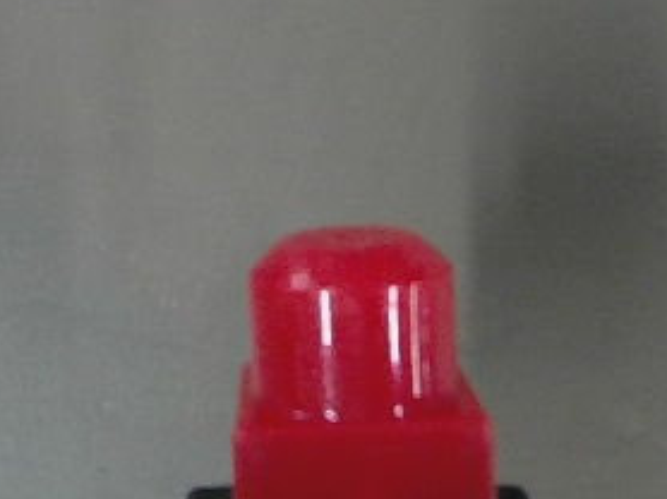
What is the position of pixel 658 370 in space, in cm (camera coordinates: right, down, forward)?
(7.0, 2.6, 25.0)

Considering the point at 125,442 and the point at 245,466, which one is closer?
the point at 245,466

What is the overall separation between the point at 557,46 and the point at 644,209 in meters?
0.040

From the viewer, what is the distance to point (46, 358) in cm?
24.0

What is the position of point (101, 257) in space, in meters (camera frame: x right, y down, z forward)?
(-0.050, 0.002, 0.240)

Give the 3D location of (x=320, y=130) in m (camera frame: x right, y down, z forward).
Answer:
(-0.003, -0.026, 0.241)

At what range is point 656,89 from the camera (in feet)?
0.808

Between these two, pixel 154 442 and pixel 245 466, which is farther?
pixel 154 442

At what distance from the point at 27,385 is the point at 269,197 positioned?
66 mm

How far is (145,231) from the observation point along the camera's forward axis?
9.45 inches

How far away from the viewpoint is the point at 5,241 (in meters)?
0.238

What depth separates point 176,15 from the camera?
238 millimetres

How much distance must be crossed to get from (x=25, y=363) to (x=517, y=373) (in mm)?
106

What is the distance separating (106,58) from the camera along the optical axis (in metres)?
0.237

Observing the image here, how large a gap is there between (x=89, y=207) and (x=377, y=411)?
121mm

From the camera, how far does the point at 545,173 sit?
0.246 m

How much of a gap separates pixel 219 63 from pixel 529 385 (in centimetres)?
9.7

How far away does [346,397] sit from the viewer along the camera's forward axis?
136mm

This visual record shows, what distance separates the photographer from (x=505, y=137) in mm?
244
